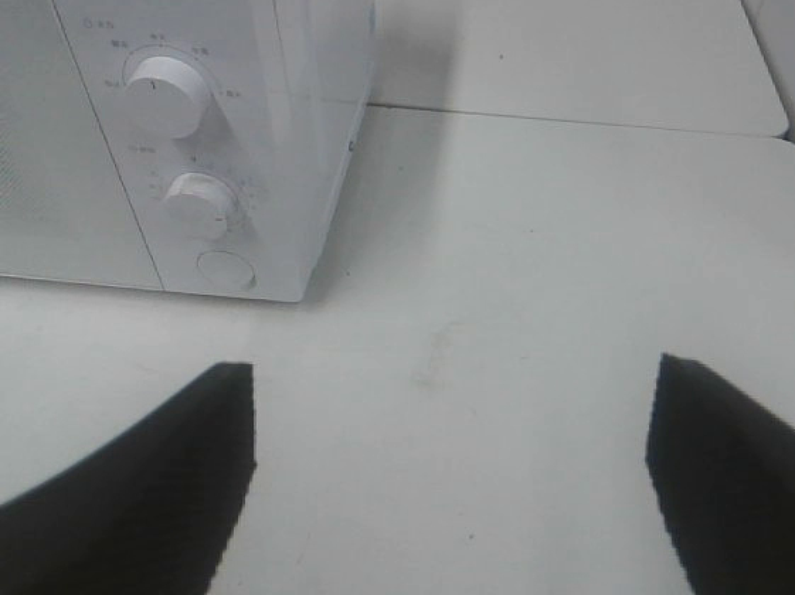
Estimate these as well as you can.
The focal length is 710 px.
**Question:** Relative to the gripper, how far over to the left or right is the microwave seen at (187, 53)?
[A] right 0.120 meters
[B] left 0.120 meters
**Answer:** [B] left 0.120 meters

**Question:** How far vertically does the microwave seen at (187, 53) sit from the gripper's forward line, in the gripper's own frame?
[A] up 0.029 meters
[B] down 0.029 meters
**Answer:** [A] up 0.029 meters

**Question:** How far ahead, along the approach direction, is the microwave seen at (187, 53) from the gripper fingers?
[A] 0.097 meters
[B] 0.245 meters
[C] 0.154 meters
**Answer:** [B] 0.245 meters

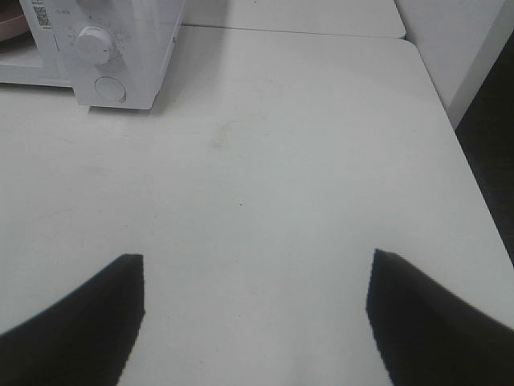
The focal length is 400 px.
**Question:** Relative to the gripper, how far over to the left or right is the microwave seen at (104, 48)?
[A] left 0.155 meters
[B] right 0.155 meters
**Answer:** [A] left 0.155 meters

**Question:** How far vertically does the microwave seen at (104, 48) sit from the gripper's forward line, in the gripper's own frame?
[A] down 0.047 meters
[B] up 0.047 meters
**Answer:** [B] up 0.047 meters

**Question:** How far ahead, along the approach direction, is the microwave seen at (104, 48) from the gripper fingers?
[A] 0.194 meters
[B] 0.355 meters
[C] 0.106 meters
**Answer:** [B] 0.355 meters

